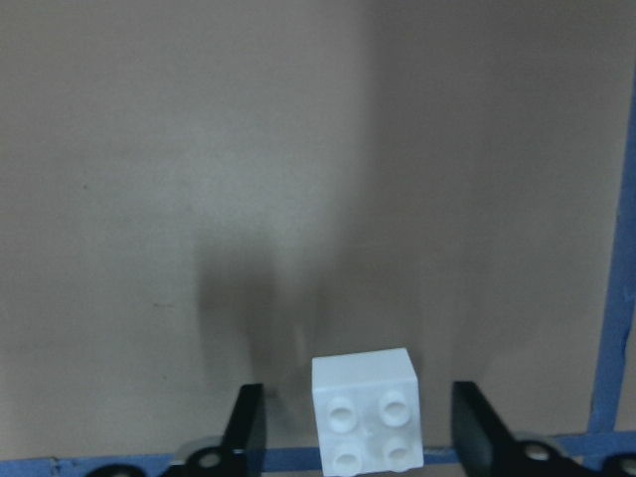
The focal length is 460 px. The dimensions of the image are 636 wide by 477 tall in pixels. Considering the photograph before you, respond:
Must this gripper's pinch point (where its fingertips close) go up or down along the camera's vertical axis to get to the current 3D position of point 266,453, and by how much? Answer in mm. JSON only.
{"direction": "down", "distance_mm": 20}

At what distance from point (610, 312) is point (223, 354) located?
0.13m

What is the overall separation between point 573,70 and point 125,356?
166 mm

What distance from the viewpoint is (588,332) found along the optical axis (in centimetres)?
15.5

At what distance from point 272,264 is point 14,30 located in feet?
0.32

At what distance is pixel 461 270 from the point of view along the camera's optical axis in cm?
14.9

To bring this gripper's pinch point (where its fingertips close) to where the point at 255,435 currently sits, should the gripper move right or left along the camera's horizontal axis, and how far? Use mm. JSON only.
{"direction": "left", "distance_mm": 31}

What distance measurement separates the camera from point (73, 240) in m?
0.14

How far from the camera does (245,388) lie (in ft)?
0.49

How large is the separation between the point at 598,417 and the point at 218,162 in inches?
6.25

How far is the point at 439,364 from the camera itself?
0.518ft

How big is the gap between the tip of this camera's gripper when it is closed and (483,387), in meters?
0.04

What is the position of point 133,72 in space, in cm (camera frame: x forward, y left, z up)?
(13.1, 5.3, 4.8)

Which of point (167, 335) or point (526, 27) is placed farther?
point (167, 335)

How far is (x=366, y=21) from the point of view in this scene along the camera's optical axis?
0.13 m

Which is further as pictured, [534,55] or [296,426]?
[296,426]

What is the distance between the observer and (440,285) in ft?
0.49

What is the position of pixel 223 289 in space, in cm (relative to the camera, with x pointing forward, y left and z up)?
(14.9, 3.2, -1.6)

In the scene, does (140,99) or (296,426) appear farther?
(296,426)

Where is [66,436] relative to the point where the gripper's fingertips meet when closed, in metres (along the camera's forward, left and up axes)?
(0.003, 0.103, -0.012)

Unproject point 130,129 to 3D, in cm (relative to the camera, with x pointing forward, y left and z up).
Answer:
(13.6, 5.6, 3.3)

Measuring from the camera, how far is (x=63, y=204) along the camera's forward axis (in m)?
0.14

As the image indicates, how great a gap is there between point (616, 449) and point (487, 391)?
0.184 ft

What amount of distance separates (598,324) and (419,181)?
79mm

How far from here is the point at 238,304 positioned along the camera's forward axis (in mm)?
151
